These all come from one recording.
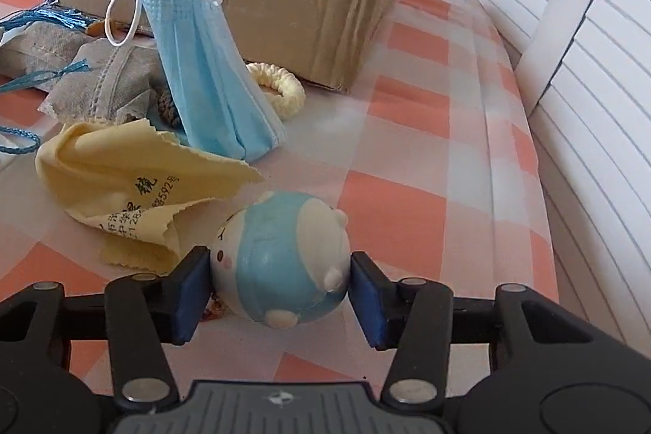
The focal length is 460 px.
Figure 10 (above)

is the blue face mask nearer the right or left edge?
left

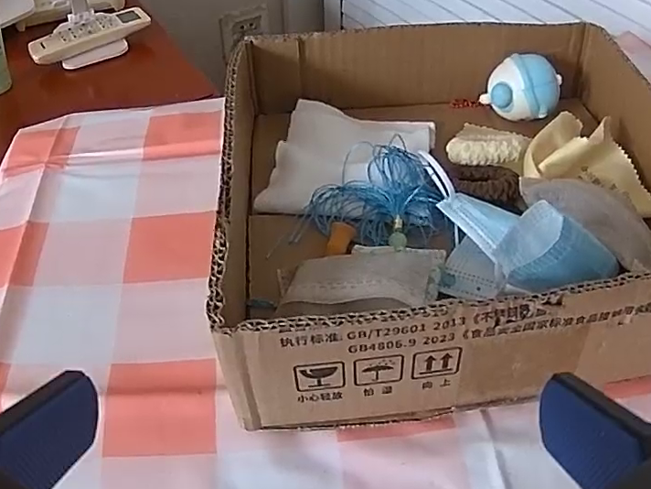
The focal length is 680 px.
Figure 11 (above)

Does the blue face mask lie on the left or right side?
right

